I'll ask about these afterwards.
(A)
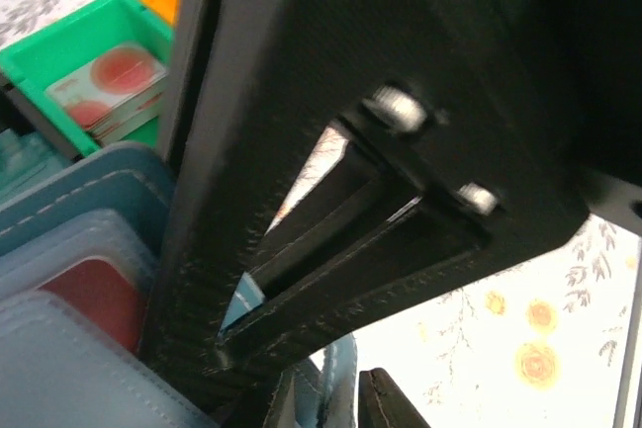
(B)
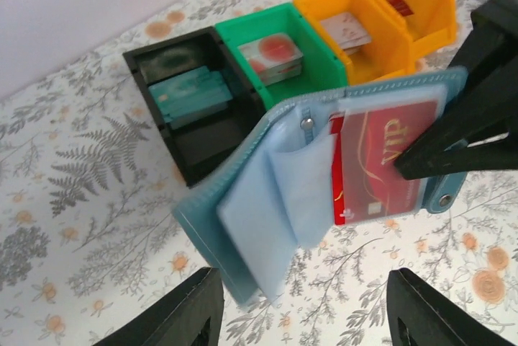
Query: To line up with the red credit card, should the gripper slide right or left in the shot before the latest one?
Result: Left.
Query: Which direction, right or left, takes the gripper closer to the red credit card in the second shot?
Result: Right.
